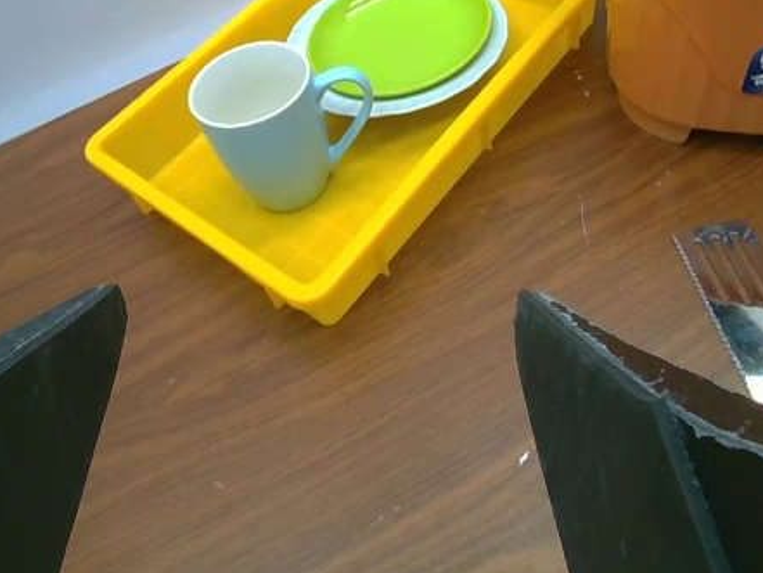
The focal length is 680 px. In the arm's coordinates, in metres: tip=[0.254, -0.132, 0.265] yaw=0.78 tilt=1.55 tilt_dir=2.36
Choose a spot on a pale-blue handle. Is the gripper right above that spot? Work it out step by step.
Pale-blue handle: at (339, 73)
Spot straight below the gripper: (447, 567)
Offset right in the picture ≈ -0.032 m
Offset up in the picture ≈ 0.268 m
Picture right, in the arm's axes = (cos(yaw), sin(yaw)) = (cos(0.78), sin(0.78)) = (0.711, 0.703)
Picture up, in the arm's axes = (-sin(yaw), cos(yaw)) = (-0.703, 0.711)
Move = offset right * picture right + offset up * picture up = -0.032 * (0.711, 0.703) + 0.268 * (-0.703, 0.711) = (-0.211, 0.168) m
Goal = tip + move = (0.254, -0.132) + (-0.211, 0.168) = (0.043, 0.036) m
Length of the move = sqrt((-0.211)^2 + 0.168^2) = 0.270 m
Lined up (within 0.02 m)? 0.270 >= 0.02, so no
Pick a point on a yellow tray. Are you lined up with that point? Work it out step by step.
Yellow tray: at (132, 154)
Spot straight below the gripper: (447, 567)
Offset right in the picture ≈ -0.214 m
Offset up in the picture ≈ 0.294 m
Picture right, in the arm's axes = (cos(yaw), sin(yaw)) = (cos(0.78), sin(0.78)) = (0.711, 0.703)
Picture up, in the arm's axes = (-sin(yaw), cos(yaw)) = (-0.703, 0.711)
Move = offset right * picture right + offset up * picture up = -0.214 * (0.711, 0.703) + 0.294 * (-0.703, 0.711) = (-0.359, 0.059) m
Goal = tip + move = (0.254, -0.132) + (-0.359, 0.059) = (-0.105, -0.073) m
Length of the move = sqrt((-0.359)^2 + 0.059^2) = 0.364 m
Lined up (within 0.02 m)? 0.364 >= 0.02, so no
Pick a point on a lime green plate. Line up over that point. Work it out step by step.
Lime green plate: at (409, 26)
Spot straight below the gripper: (447, 567)
Offset right in the picture ≈ 0.011 m (measured parallel to the ground, though from here the point appears left of the landing spot)
Offset up in the picture ≈ 0.383 m
Picture right, in the arm's axes = (cos(yaw), sin(yaw)) = (cos(0.78), sin(0.78)) = (0.711, 0.703)
Picture up, in the arm's axes = (-sin(yaw), cos(yaw)) = (-0.703, 0.711)
Move = offset right * picture right + offset up * picture up = 0.011 * (0.711, 0.703) + 0.383 * (-0.703, 0.711) = (-0.261, 0.280) m
Goal = tip + move = (0.254, -0.132) + (-0.261, 0.280) = (-0.007, 0.148) m
Length of the move = sqrt((-0.261)^2 + 0.280^2) = 0.383 m
Lined up before the move (within 0.02 m)? 0.383 >= 0.02, so no
